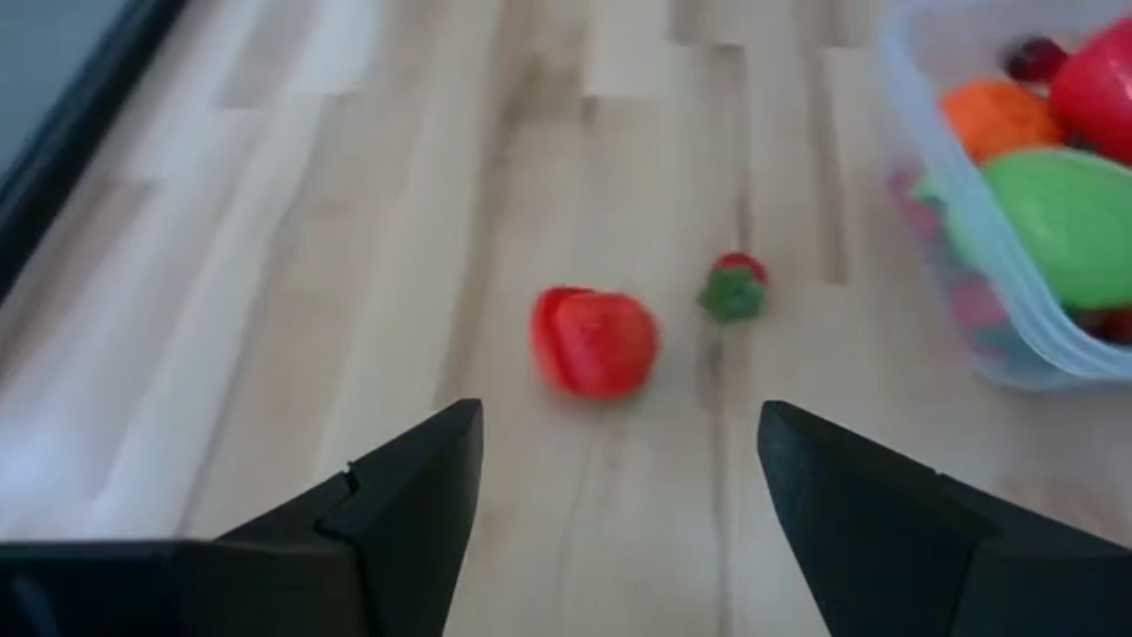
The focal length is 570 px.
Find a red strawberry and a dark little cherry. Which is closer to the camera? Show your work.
Red strawberry: at (595, 335), depth ≈ 21.0 cm
Dark little cherry: at (1035, 59), depth ≈ 24.4 cm
Depths: 21.0 < 24.4
Closer to the camera: red strawberry
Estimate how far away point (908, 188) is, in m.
0.273
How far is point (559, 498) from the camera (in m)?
0.223
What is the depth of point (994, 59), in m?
0.261
